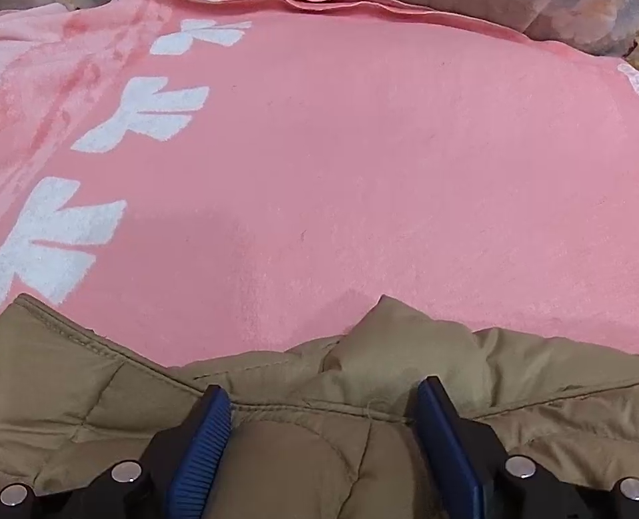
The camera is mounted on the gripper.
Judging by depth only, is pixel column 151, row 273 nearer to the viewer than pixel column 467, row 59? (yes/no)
Yes.

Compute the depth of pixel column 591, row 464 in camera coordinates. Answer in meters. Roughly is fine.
0.09

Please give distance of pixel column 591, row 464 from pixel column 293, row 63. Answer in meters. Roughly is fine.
0.36

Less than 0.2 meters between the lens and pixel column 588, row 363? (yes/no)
Yes.

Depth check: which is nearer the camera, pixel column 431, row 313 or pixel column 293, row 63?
pixel column 431, row 313

